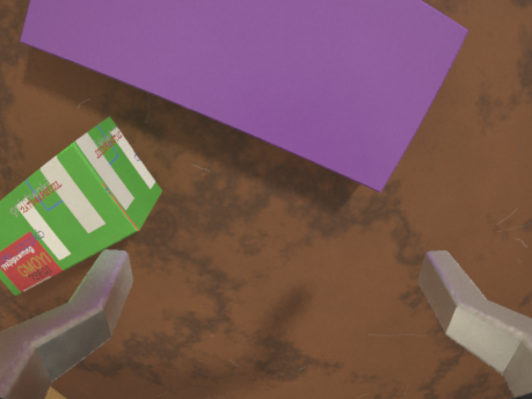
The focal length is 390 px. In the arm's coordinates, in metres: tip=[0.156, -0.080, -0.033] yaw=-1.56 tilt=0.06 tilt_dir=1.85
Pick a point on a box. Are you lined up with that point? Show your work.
Box: at (242, 28)
Going straight down, the gripper lands at: (279, 189)
Gap right in the picture ~ -0.014 m
Gap up in the picture ~ 0.069 m
Picture right, in the arm's axes = (cos(yaw), sin(yaw)) = (cos(-1.56), sin(-1.56)) = (0.011, -1.000)
Picture up, in the arm's axes = (-sin(yaw), cos(yaw)) = (1.000, 0.011)
Move = gap right * picture right + gap up * picture up = -0.014 * (0.011, -1.000) + 0.069 * (1.000, 0.011) = (0.069, 0.015) m
Goal = tip + move = (0.156, -0.080) + (0.069, 0.015) = (0.225, -0.065) m
Distance to move = sqrt(0.069**2 + 0.015**2) = 0.071 m
Lined up (within 0.02 m)? 0.071 >= 0.02, so no
